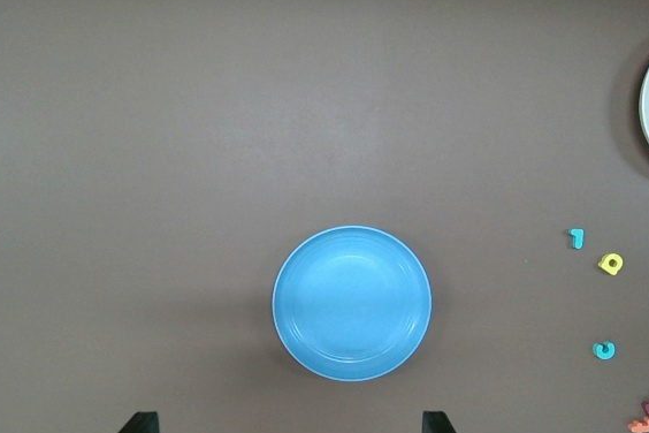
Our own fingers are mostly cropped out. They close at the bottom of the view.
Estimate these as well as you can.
Q: With 80 centimetres more along my pointing direction, would I still be short of the blue plate near (350, 303)?
A: No.
Q: Estimate how far the blue plate near (350, 303) sits to the left or right of the gripper tips.
A: Right 4.8 centimetres.
